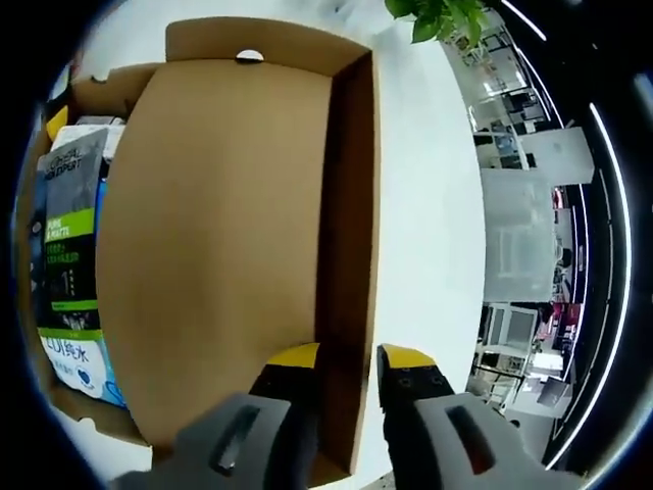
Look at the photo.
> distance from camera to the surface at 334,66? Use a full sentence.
The camera's distance to the surface at 334,66 comes out to 12.6 centimeters.
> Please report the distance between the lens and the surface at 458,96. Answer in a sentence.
Measured from the camera, the surface at 458,96 is 55.8 centimeters away.
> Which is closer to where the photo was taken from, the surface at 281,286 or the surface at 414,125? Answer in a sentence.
For the surface at 281,286 versus the surface at 414,125, closer to the camera is the surface at 281,286.
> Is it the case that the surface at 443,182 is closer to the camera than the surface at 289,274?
no
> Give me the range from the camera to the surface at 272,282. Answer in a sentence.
From where the picture was taken, the surface at 272,282 is about 12.3 centimeters away.
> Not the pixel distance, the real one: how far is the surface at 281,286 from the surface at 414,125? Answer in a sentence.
The direct distance between the surface at 281,286 and the surface at 414,125 works out to 41.0 centimeters.
